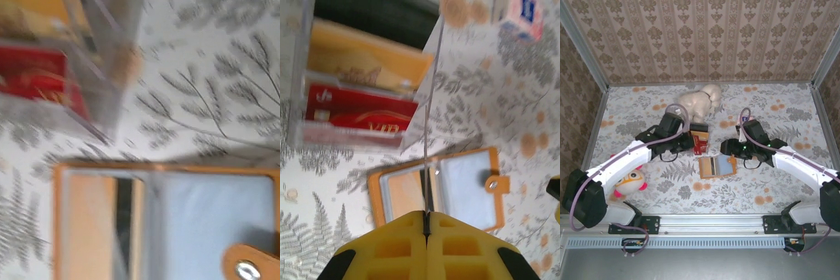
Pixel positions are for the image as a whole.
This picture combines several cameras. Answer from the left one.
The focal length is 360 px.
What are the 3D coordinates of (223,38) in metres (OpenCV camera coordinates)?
(0.042, -0.052, 0.192)

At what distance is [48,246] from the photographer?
24.8 cm

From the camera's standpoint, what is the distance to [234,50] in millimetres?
189

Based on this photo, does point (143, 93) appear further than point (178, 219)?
Yes

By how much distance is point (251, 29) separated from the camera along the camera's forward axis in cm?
18.5

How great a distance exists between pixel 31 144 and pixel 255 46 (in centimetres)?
16.3

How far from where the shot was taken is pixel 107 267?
20.8cm

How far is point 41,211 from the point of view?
0.827ft

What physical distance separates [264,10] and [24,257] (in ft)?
0.74

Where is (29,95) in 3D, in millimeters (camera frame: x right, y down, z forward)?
(-73, -29, 231)

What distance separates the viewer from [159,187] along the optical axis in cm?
19.6

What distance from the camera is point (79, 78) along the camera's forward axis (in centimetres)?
18.9

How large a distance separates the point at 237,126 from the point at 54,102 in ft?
0.35

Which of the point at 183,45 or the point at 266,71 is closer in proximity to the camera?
the point at 266,71

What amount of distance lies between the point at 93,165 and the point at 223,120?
0.285 feet

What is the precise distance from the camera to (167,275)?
190 mm

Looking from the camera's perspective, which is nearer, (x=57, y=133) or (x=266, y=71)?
(x=266, y=71)
